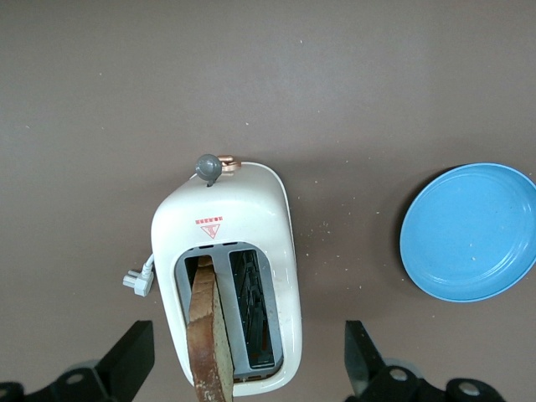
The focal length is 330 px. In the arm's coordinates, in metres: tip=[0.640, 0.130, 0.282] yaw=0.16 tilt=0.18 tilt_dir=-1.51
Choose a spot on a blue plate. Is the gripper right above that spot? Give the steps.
Blue plate: at (467, 236)
Spot straight below the gripper: (261, 236)
Error right in the image: about 0.284 m
Error up in the image: about -0.067 m
Image right, in the arm's axes = (cos(yaw), sin(yaw)) = (cos(0.16), sin(0.16)) = (0.987, 0.159)
Image up, in the arm's axes = (-sin(yaw), cos(yaw)) = (-0.159, 0.987)
Move = error right * image right + error up * image up = 0.284 * (0.987, 0.159) + (-0.067) * (-0.159, 0.987) = (0.291, -0.021) m
New position = tip + move = (0.640, 0.130) + (0.291, -0.021) = (0.931, 0.109) m
Length of the move = sqrt(0.291^2 + (-0.021)^2) = 0.292 m
Lined up (within 0.02 m)? 0.292 >= 0.02, so no
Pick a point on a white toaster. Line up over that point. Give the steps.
White toaster: at (233, 221)
Spot straight below the gripper: (261, 236)
Error right in the image: about -0.024 m
Error up in the image: about 0.015 m
Image right, in the arm's axes = (cos(yaw), sin(yaw)) = (cos(0.16), sin(0.16)) = (0.987, 0.159)
Image up, in the arm's axes = (-sin(yaw), cos(yaw)) = (-0.159, 0.987)
Move = error right * image right + error up * image up = -0.024 * (0.987, 0.159) + 0.015 * (-0.159, 0.987) = (-0.026, 0.011) m
New position = tip + move = (0.640, 0.130) + (-0.026, 0.011) = (0.614, 0.141) m
Length of the move = sqrt((-0.026)^2 + 0.011^2) = 0.028 m
Lined up already (within 0.02 m)? 0.028 >= 0.02, so no
